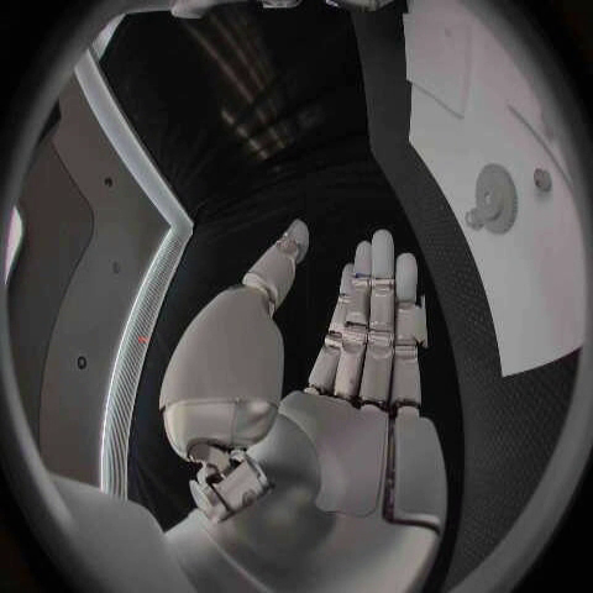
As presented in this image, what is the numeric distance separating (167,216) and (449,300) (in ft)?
6.764

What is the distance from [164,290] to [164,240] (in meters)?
0.407

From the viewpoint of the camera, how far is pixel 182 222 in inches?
57.93

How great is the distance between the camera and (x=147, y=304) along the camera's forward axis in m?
1.152

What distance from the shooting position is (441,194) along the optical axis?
0.197 meters

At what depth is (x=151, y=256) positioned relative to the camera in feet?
3.979

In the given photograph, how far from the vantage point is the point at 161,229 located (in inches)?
51.08

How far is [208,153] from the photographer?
1062 millimetres

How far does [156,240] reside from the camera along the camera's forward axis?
1256 millimetres

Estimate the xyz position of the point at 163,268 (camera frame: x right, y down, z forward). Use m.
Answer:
(-1.288, -0.221, 1.298)

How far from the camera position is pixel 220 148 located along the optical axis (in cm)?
104.2

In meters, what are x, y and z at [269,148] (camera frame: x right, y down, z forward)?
(-0.217, -0.899, 1.075)

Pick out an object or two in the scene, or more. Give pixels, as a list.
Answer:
- gear disc (497, 199)
